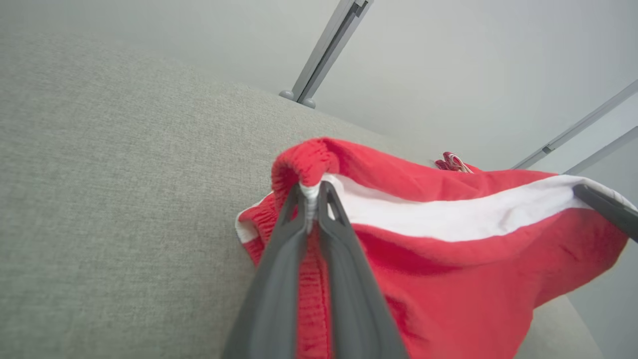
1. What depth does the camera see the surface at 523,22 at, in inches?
I'd estimate 24.2 in.
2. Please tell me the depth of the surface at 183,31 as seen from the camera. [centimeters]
The camera is 50.5 cm from the surface at 183,31.
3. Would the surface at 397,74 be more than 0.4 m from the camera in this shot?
yes
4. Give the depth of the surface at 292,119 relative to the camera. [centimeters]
Around 31.8 cm.
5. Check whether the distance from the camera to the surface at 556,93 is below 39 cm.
no
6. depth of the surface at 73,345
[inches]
The depth is 3.9 in.
